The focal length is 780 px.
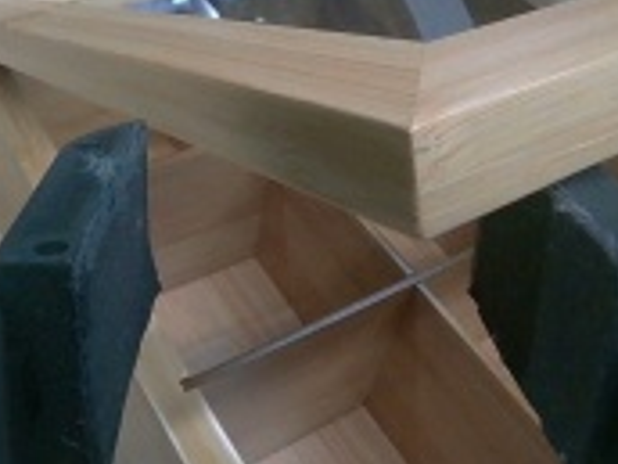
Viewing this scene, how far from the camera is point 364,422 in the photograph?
25.8cm

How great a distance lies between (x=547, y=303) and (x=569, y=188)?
13 millimetres

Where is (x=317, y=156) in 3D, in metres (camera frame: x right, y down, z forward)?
(0.001, -0.008, 0.085)

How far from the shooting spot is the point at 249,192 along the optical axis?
0.265 meters

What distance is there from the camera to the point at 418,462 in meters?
0.246

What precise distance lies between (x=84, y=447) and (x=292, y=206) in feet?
0.592

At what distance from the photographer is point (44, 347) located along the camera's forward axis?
75 millimetres

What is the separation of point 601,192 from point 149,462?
5.83 inches

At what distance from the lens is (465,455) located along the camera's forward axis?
224 millimetres

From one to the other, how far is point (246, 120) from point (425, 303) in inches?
5.04

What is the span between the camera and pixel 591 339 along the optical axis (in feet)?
0.254

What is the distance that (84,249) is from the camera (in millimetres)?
75

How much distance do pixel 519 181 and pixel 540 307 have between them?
14mm

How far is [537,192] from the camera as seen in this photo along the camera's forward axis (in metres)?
0.088

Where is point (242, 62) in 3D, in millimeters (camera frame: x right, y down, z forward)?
(-9, -22, 99)

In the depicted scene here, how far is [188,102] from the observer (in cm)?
10.5

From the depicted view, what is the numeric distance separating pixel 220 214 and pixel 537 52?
0.605 ft

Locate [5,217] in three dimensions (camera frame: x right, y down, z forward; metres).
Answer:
(-0.108, -0.005, 0.270)
